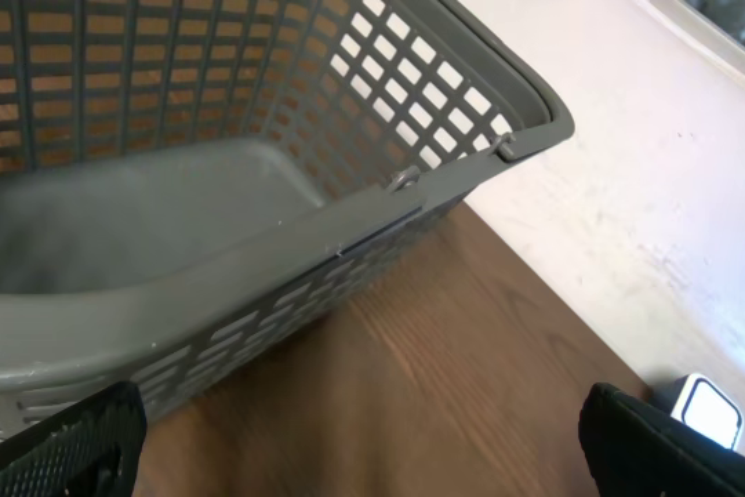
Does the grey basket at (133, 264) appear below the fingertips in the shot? No.
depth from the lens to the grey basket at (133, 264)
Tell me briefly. Close to 372 mm.
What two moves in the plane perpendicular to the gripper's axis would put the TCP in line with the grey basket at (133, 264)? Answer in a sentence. Go 193 mm to the left and 103 mm down.
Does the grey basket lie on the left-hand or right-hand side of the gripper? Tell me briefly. Left for the grey basket.
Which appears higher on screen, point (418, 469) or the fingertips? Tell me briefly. The fingertips are higher in the picture.
